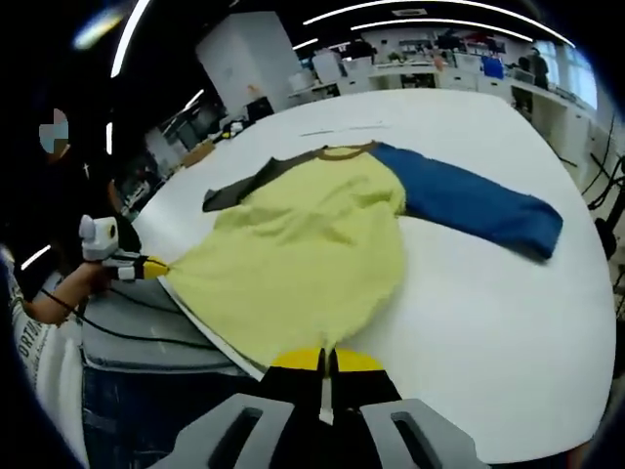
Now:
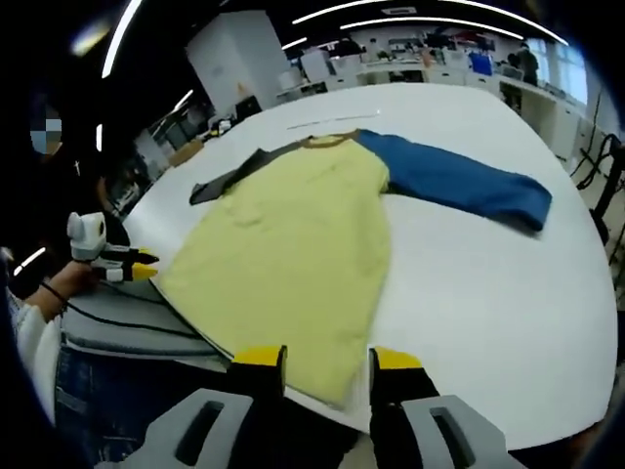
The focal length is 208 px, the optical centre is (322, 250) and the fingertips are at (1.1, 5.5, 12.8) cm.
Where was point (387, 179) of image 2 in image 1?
[403, 198]
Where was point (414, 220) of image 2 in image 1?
[429, 246]
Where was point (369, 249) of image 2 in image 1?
[384, 268]
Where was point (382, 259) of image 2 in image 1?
[396, 279]
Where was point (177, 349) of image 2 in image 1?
[191, 362]
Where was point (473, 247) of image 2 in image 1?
[483, 275]
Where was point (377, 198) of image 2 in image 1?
[393, 219]
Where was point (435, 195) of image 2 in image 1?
[449, 219]
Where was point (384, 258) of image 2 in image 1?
[398, 278]
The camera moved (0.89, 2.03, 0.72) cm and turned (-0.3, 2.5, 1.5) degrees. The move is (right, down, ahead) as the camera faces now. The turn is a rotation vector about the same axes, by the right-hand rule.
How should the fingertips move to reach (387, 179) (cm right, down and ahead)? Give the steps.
In image 1: (403, 198)
Lens distortion: too large to triangulate
Estimated depth ≈ 24.5 cm
Right of the camera ≈ 8.3 cm
Down from the camera ≈ -9.1 cm
From the fingertips = (right, down, depth) − fingertips = (8.3, -9.1, 24.5) − (1.1, 5.5, 12.8) = (7.2, -14.6, 11.7) cm
Would closing now pinch that exact spot? no
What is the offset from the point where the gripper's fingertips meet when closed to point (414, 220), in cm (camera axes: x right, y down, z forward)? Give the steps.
In image 1: (429, 246)
Lens distortion: too large to triangulate
Estimated depth ≈ 18.1 cm
Right of the camera ≈ 8.7 cm
Down from the camera ≈ -2.8 cm
From the fingertips = (right, down, depth) − fingertips = (8.7, -2.8, 18.1) − (1.1, 5.5, 12.8) = (7.6, -8.3, 5.3) cm
Would closing now pinch that exact spot? no
